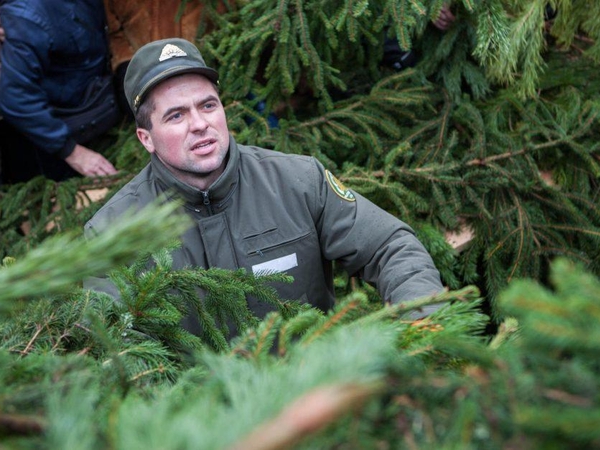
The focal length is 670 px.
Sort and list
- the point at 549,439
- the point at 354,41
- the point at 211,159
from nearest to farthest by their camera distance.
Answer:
the point at 549,439 < the point at 211,159 < the point at 354,41

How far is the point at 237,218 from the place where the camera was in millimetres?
2341

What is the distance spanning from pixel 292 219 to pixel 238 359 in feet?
4.96

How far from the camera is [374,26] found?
106 inches

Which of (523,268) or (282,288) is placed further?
(523,268)

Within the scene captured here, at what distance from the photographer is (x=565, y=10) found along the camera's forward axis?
261 centimetres

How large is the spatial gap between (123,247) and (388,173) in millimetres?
2318

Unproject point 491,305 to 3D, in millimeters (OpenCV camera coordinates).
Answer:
(803, 338, 2817)

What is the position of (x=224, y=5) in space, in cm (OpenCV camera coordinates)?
(-37, -108, 328)

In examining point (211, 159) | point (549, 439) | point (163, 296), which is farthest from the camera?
point (211, 159)

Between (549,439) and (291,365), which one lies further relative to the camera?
(291,365)

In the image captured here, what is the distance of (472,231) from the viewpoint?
3.01 metres

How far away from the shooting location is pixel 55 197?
318cm

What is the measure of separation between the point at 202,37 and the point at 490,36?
145cm

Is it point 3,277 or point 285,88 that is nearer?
point 3,277

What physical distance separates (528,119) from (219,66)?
147 centimetres

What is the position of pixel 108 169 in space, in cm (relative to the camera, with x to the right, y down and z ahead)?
(-92, -27, 322)

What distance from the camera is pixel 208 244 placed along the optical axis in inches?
89.9

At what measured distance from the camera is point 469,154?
2979 mm

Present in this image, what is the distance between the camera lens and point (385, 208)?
2978mm

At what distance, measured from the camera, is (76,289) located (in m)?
1.42

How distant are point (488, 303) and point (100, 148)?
2.07 m

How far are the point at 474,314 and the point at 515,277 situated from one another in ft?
6.57
